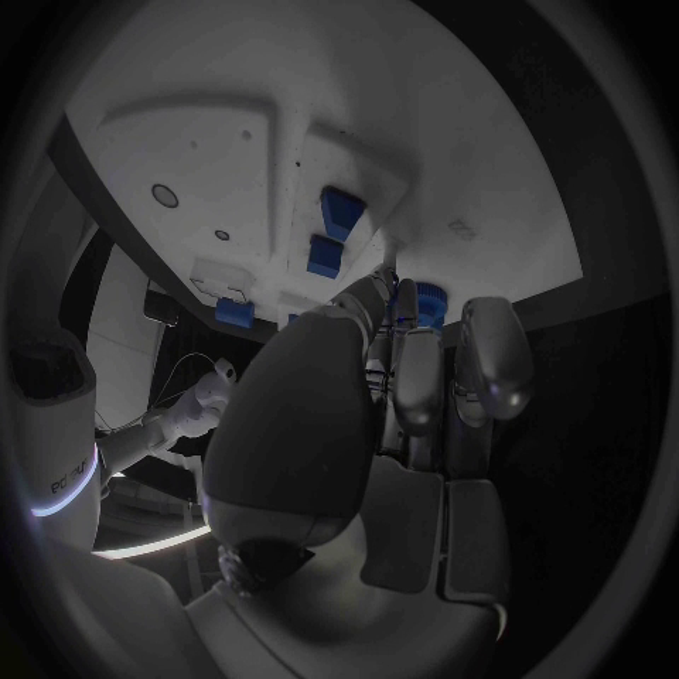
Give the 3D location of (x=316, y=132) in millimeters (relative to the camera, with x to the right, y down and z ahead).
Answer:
(-11, -72, 63)

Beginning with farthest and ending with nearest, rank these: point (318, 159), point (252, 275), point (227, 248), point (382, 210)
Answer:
1. point (252, 275)
2. point (227, 248)
3. point (382, 210)
4. point (318, 159)

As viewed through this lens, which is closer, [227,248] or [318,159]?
[318,159]

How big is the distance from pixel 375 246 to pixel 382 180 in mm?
60

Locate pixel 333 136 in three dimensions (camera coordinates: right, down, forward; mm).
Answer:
(-4, -72, 65)

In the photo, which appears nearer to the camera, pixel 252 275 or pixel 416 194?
pixel 416 194

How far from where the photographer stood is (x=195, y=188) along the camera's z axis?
0.082m

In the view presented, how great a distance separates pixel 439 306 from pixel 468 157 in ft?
0.398

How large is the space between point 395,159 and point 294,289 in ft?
0.551

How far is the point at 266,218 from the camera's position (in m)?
0.108

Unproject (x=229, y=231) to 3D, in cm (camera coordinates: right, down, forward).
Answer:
(-8.5, -6.7, 12.1)

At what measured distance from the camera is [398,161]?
7.5cm

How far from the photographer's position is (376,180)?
0.077 metres

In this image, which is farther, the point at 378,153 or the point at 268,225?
the point at 268,225

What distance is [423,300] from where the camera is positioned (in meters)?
0.168

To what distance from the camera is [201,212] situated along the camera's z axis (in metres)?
0.101

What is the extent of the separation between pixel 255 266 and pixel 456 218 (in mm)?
183

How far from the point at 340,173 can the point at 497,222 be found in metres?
0.096

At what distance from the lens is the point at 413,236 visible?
118 mm

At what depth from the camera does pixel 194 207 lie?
0.314 ft

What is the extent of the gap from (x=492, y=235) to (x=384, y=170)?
3.24 inches

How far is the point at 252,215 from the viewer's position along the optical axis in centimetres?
10.6

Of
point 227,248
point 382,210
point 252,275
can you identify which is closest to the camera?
point 382,210
